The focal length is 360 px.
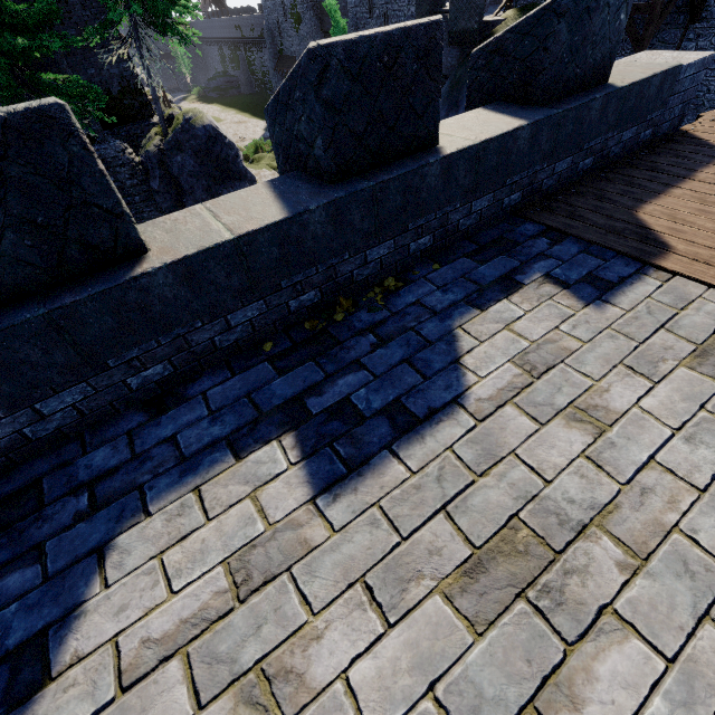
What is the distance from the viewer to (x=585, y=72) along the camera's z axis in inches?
172

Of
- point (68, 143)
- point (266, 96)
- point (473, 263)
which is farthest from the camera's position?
point (266, 96)

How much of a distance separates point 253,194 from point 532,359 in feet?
9.51

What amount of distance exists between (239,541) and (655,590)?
2275 mm

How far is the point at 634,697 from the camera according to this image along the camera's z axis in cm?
158

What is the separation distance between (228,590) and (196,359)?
1.88m

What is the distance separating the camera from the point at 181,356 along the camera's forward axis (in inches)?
122

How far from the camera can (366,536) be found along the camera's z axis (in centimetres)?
214

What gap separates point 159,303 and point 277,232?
1.07m

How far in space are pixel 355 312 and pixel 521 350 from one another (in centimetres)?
158

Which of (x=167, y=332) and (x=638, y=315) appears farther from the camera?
(x=638, y=315)

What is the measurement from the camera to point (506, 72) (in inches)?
174

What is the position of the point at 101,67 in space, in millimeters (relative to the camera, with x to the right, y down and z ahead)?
(-13246, -14977, 18469)

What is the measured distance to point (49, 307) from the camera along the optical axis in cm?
236

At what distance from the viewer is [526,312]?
134 inches

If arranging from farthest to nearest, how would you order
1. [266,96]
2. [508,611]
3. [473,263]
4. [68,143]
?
1. [266,96]
2. [473,263]
3. [68,143]
4. [508,611]

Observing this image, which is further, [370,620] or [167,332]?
[167,332]

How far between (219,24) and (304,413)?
292ft

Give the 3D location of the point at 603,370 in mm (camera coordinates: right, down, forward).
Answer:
(1920, 100, 2787)

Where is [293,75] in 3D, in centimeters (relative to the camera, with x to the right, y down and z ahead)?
(-53, -232, 294)

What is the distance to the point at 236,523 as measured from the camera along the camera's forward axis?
229cm

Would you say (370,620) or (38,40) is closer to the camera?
(370,620)

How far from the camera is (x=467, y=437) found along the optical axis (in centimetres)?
253
